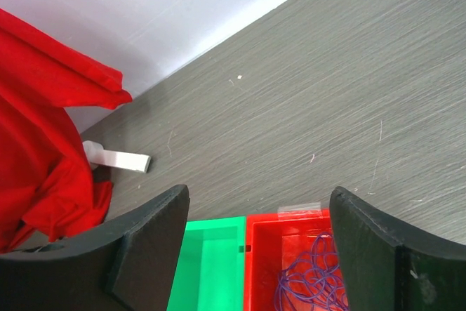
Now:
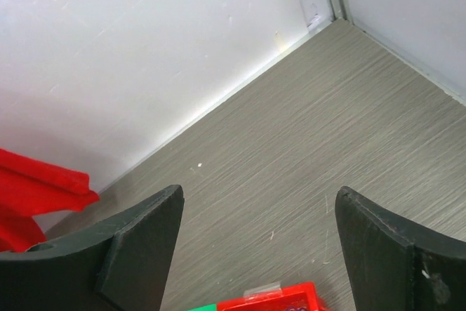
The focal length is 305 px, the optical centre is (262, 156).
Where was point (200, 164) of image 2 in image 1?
[240, 76]
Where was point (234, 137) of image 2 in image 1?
[281, 49]
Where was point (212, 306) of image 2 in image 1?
[242, 218]
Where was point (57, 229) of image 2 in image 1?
[91, 131]
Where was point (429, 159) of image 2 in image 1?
out of view
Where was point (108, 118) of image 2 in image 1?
[145, 13]
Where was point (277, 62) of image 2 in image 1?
out of view
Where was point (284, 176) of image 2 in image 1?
[334, 96]
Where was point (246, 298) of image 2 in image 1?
[280, 214]
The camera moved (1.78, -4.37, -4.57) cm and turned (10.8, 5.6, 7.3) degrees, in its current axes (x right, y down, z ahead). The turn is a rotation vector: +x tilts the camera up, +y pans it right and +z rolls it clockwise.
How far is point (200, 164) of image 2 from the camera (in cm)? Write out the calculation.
Match in image 1: (240, 76)
Lens distortion: small
With the camera's turn undone = (240, 76) rotated by (-10.8, -5.6, -7.3) degrees = (205, 140)
Shift in y = 140 - 164 = -24 px
Pixels from centre = 140 - 156 = -16 px
Depth = (focal length * move down - pixels from centre * move ahead) / shift = (305 * (-4.37) - (-16) * (-4.57)) / (-24) = (-1332.85 - 73.12) / (-24) = -1405.97 / (-24) = 58.6 cm
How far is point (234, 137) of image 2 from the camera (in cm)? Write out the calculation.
Match in image 1: (281, 49)
Lens distortion: small
With the camera's turn undone = (281, 49) rotated by (-10.8, -5.6, -7.3) degrees = (241, 110)
Shift in y = 110 - 137 = -27 px
Pixels from centre = 110 - 156 = -46 px
Depth = (focal length * move down - pixels from centre * move ahead) / shift = (305 * (-4.37) - (-46) * (-4.57)) / (-27) = (-1332.85 - 210.22) / (-27) = -1543.07 / (-27) = 57.2 cm
